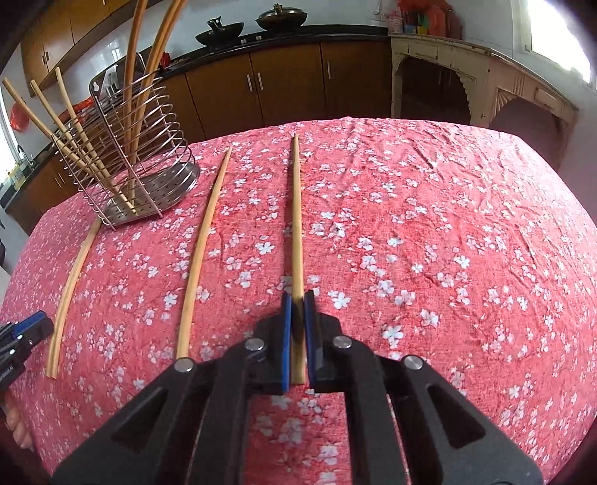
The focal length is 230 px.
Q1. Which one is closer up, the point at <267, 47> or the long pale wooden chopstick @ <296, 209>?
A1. The long pale wooden chopstick @ <296, 209> is closer to the camera.

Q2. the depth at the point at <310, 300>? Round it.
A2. Looks like 11 cm.

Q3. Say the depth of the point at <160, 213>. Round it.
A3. Looks like 20 cm.

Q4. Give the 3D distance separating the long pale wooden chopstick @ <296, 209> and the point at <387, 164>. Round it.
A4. Close to 11 cm.

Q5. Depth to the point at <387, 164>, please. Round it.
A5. Somewhere near 21 cm.

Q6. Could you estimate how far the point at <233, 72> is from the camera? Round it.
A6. It's about 95 cm away.

